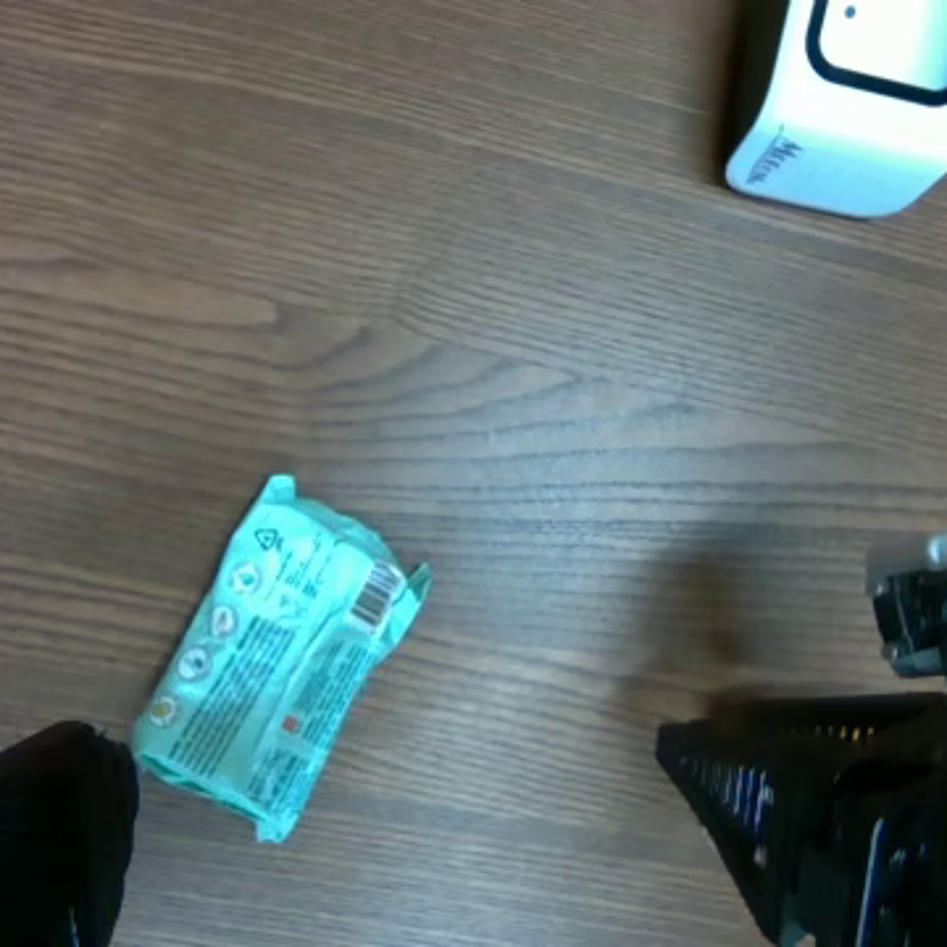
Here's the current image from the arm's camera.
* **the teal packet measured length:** 116 millimetres
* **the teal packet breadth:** 67 millimetres
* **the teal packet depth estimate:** 333 millimetres
